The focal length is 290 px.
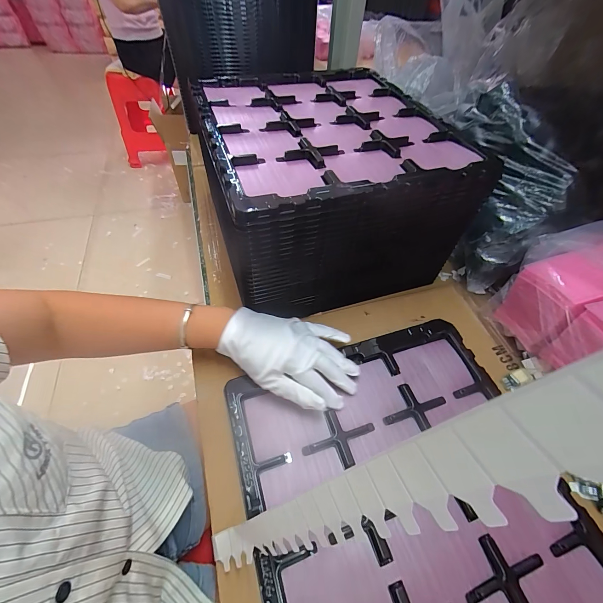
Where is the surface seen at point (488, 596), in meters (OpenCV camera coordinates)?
(0.174, 0.275, 0.268)

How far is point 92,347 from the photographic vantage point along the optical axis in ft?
1.15

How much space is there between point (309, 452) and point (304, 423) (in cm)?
3.1

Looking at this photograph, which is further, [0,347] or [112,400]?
[112,400]

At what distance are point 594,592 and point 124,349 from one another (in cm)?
54.6

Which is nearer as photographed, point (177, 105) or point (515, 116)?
point (515, 116)

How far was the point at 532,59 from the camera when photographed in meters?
0.52

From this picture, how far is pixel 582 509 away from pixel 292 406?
0.33 metres

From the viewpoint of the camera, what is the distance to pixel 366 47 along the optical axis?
1.04m

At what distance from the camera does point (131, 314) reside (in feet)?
1.12

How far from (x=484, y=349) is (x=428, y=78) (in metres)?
0.46

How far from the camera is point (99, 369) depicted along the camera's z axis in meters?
1.11

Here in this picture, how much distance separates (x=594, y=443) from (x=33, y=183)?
2.47 m

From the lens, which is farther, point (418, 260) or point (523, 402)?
point (418, 260)

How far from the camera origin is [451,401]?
373mm

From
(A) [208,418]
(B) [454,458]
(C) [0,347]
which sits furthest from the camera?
(A) [208,418]

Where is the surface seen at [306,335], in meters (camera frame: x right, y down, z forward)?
(0.006, 0.043, 0.364)

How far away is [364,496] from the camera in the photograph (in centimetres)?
13.8

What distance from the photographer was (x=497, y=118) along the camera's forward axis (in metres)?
0.41

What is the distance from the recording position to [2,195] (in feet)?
5.58

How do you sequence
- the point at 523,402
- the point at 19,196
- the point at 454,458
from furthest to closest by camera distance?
the point at 19,196 → the point at 454,458 → the point at 523,402

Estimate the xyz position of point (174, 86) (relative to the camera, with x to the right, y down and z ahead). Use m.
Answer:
(-0.672, -1.140, 1.529)

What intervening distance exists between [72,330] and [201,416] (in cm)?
17.8
